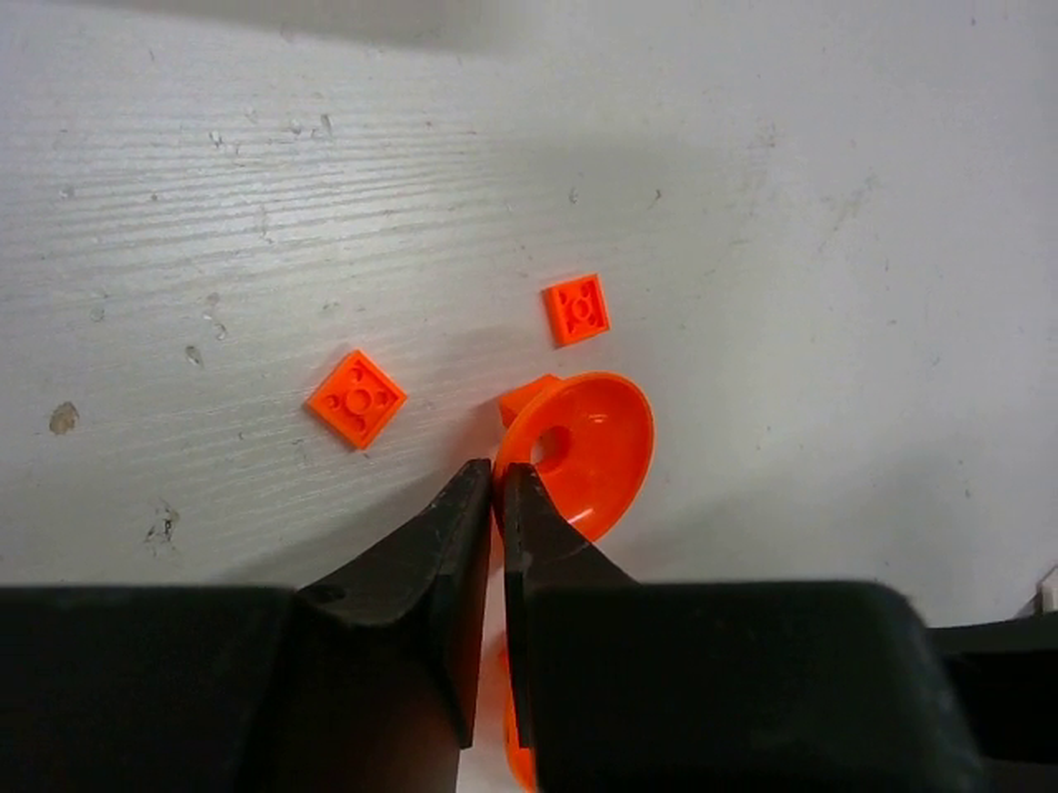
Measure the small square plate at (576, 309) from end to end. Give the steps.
Physical span: about 1.7 cm
Endpoints: (568, 279), (585, 340)
Apparent span = sqrt((585 - 568)^2 + (340 - 279)^2) = 63 px
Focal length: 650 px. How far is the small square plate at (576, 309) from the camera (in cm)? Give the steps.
Depth = focal length * physical span / apparent span = 650 * 1.7 / 63 = 17.5 cm
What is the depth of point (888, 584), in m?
0.28
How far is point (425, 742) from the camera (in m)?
0.07
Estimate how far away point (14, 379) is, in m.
0.11
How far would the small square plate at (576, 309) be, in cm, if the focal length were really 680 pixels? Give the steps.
Depth = focal length * physical span / apparent span = 680 * 1.7 / 63 = 18.3 cm
